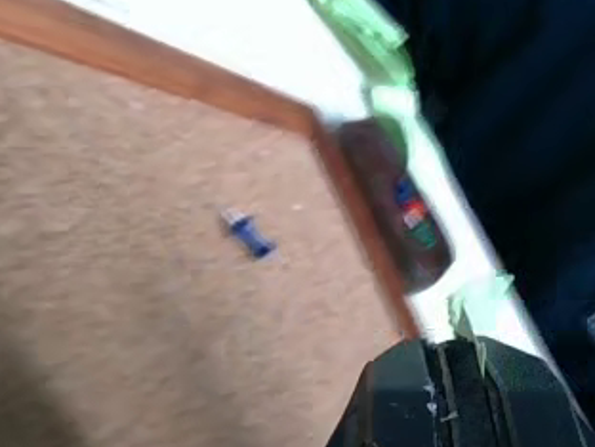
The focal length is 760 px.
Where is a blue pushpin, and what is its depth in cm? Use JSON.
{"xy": [241, 224], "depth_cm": 23.2}
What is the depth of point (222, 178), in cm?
23.9
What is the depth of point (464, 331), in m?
0.099
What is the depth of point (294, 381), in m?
0.215
